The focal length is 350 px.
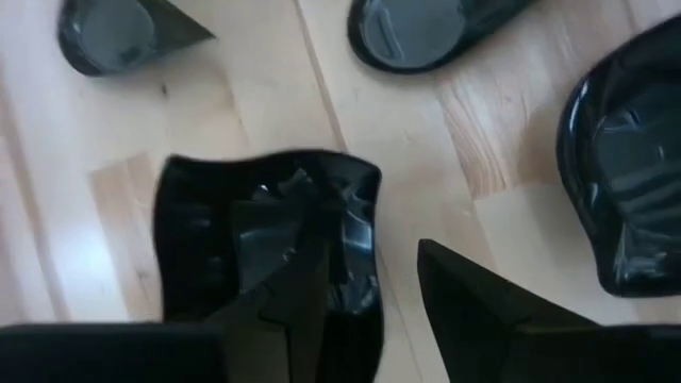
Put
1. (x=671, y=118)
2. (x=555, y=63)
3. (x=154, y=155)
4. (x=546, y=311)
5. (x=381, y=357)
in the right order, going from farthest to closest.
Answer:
(x=154, y=155), (x=381, y=357), (x=555, y=63), (x=671, y=118), (x=546, y=311)

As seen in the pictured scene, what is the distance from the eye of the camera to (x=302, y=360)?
70 millimetres

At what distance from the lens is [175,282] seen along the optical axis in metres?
0.15

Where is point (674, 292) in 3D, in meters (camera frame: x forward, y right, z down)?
(0.119, 0.117, 0.035)

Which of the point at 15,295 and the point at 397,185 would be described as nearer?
the point at 397,185

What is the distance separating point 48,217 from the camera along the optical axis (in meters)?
0.19

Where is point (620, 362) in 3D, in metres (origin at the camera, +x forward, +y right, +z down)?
(0.038, 0.031, 0.019)

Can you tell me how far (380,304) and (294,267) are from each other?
7.7 cm

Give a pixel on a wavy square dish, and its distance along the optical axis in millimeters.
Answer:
(202, 234), 147 millimeters

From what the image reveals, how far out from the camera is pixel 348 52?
0.494 feet

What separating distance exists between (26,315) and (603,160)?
292mm

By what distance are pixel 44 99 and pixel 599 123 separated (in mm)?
259

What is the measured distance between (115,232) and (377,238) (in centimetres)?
14.0

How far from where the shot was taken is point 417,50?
0.14 metres

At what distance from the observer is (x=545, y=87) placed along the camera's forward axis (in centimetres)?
13.5

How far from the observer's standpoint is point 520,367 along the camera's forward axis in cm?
5.5

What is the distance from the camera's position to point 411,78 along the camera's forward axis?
0.14 metres

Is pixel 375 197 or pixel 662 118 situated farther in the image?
pixel 375 197
